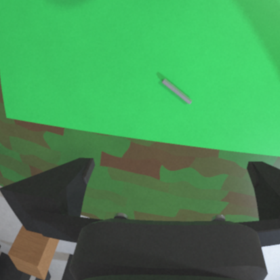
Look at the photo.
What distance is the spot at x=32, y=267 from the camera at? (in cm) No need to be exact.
About 107 cm.
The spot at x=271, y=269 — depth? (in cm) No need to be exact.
About 191 cm.
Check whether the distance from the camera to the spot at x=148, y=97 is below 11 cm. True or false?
False.
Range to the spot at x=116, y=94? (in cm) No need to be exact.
About 27 cm.
